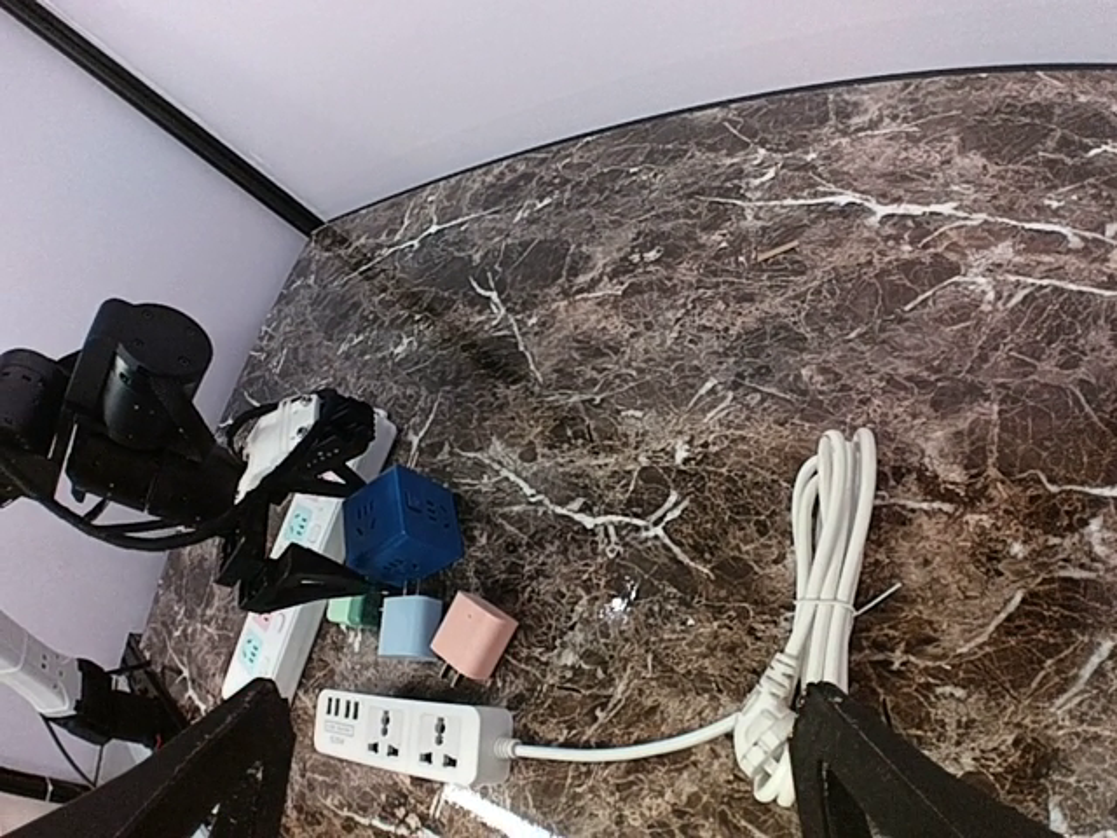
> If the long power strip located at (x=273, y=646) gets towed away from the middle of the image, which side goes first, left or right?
left
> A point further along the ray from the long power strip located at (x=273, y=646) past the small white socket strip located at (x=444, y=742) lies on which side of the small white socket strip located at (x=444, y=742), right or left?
right
